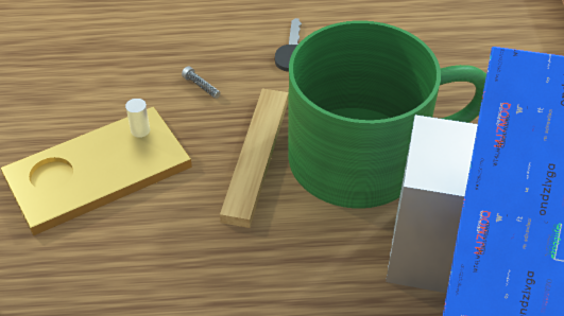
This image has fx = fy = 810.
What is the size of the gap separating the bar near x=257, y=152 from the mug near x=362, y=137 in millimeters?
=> 10 millimetres.
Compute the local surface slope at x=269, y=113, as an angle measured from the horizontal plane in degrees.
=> 0 degrees.
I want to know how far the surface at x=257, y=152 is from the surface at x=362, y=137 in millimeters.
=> 93 millimetres.
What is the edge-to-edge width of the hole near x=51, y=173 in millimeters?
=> 28 millimetres.
